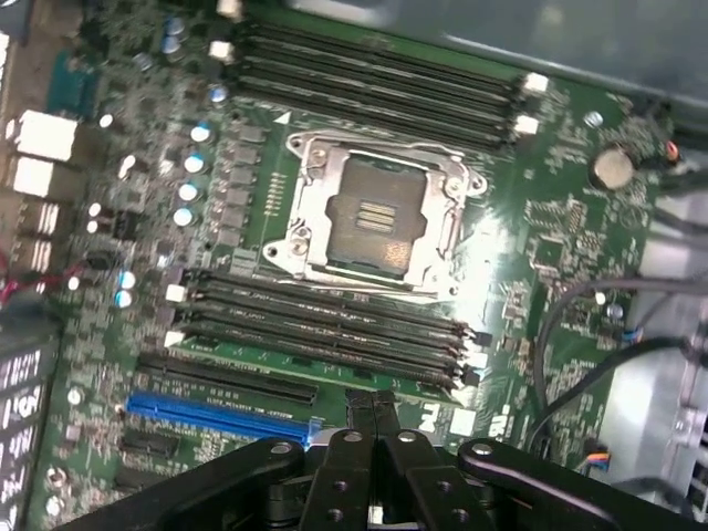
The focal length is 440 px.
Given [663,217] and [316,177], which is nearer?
[316,177]

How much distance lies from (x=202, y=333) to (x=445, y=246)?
12.8 cm

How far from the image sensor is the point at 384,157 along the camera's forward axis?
21.4cm

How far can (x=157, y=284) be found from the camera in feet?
0.72

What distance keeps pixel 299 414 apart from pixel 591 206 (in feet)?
0.62

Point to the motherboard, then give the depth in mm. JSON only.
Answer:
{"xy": [553, 221], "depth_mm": 227}

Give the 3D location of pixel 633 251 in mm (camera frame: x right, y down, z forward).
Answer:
(150, -10, 230)

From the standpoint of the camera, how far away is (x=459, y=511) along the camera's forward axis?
0.243ft

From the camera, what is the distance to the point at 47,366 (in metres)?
0.21

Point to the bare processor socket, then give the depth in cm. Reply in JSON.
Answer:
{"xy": [376, 217], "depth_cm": 22.0}

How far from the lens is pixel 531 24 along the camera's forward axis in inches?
7.63

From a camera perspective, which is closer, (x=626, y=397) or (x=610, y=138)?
(x=610, y=138)

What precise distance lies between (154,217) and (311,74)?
0.348 feet

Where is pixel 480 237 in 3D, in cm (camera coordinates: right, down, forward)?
(6.6, -1.7, 22.5)

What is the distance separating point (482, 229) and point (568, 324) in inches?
2.69

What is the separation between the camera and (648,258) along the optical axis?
0.24 metres

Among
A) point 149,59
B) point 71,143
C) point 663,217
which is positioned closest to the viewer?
point 71,143

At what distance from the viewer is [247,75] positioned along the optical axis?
0.21 meters

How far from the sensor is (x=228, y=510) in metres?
0.09
